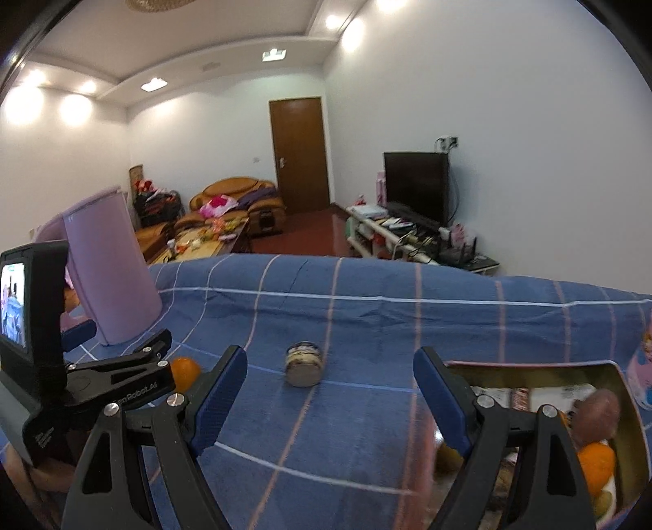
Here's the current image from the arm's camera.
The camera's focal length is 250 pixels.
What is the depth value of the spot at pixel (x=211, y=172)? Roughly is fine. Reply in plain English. Roughly 3.6 m from the viewpoint.
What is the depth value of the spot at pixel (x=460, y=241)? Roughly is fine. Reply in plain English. Roughly 1.2 m from the viewpoint.
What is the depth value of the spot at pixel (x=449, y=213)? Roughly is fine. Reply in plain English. Roughly 1.4 m from the viewpoint.
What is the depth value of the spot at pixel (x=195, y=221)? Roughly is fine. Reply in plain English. Roughly 2.8 m from the viewpoint.
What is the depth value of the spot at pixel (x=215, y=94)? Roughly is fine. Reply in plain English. Roughly 3.0 m from the viewpoint.
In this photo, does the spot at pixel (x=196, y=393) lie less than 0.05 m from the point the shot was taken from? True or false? False
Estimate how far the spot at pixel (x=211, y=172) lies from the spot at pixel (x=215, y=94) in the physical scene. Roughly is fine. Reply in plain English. approx 1.4 m
